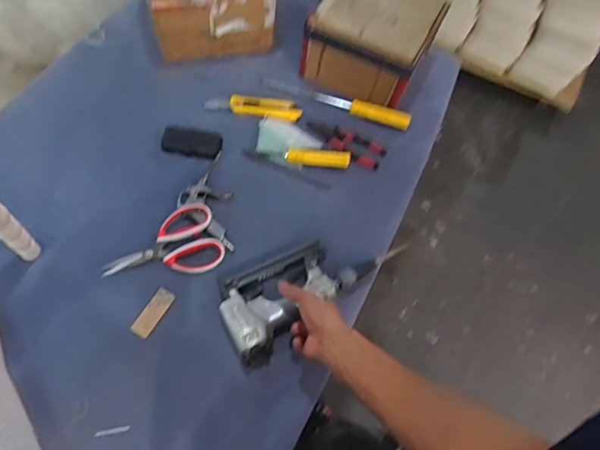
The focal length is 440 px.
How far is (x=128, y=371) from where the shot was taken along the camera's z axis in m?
0.621

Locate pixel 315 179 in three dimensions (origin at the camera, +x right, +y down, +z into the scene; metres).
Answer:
(0.028, -0.085, 0.818)

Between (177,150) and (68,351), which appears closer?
(68,351)

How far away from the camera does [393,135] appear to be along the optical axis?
0.884 meters

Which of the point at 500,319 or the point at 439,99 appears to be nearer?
the point at 439,99

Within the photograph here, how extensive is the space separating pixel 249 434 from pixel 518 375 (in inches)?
49.88

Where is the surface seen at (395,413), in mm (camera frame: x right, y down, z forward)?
(97, 193, 461)

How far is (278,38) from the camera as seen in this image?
948mm

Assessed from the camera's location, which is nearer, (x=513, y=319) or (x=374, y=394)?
(x=374, y=394)

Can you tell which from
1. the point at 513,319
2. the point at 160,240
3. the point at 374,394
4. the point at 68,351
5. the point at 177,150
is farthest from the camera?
the point at 513,319

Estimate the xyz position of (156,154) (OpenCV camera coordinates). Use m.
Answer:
(-0.271, -0.132, 0.809)

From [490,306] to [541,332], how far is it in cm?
17.7

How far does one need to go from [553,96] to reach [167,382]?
6.679ft

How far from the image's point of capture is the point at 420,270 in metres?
1.560

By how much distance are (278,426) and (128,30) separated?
0.866 meters

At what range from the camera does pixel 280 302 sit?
2.190 feet

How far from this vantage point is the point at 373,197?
85.2cm

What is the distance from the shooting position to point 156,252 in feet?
2.308

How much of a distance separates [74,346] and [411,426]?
0.473 metres

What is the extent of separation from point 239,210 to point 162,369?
317 millimetres

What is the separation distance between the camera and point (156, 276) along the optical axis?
0.686 meters

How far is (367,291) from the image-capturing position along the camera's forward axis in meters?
0.723

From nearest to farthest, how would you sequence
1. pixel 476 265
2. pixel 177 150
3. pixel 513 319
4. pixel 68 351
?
pixel 68 351
pixel 177 150
pixel 513 319
pixel 476 265
